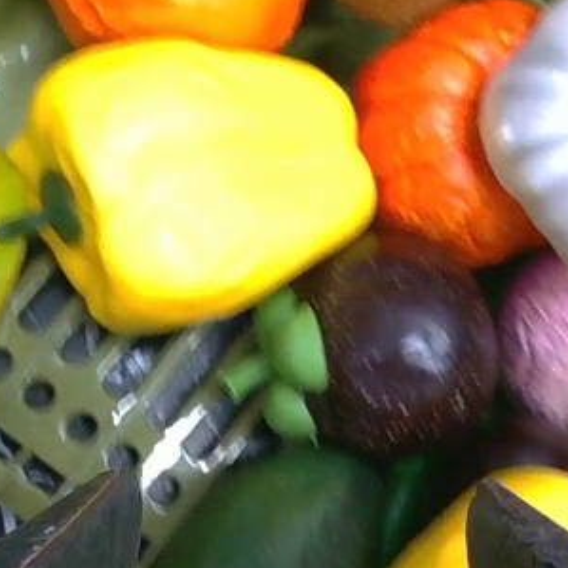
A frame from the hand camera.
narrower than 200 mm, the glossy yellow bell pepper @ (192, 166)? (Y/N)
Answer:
Y
